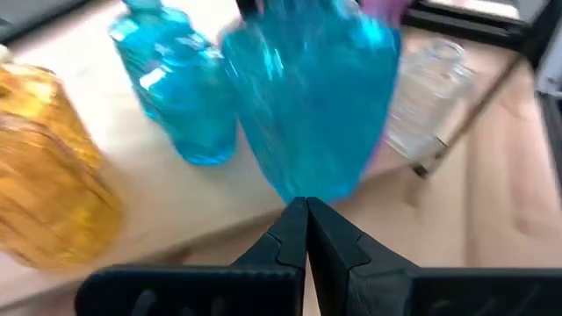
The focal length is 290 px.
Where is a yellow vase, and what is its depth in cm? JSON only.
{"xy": [59, 204], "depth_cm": 15.6}
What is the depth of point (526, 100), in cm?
39.3
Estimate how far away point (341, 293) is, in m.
0.065
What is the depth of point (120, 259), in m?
0.192
